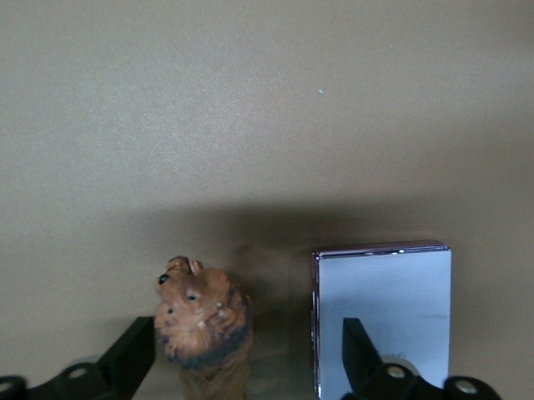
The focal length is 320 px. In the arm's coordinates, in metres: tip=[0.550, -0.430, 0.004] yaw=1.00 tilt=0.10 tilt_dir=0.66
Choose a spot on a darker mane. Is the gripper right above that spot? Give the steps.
Darker mane: pixel (205, 358)
Going straight down, the gripper lands at: (249, 325)
Offset right in the image ≈ -0.017 m
Offset up in the image ≈ 0.015 m, ignoring height (the point only appears below the landing spot because of the viewpoint)
Image right, in the arm's axes = (cos(yaw), sin(yaw)) = (cos(1.00), sin(1.00)) = (0.540, 0.841)
Image up, in the arm's axes = (-sin(yaw), cos(yaw)) = (-0.841, 0.540)
Move = offset right * image right + offset up * image up = -0.017 * (0.540, 0.841) + 0.015 * (-0.841, 0.540) = (-0.022, -0.006) m
New position = tip + move = (0.550, -0.430) + (-0.022, -0.006) = (0.528, -0.436) m
Length of the move = sqrt((-0.022)^2 + (-0.006)^2) = 0.023 m
Lined up (within 0.02 m)? 0.023 >= 0.02, so no
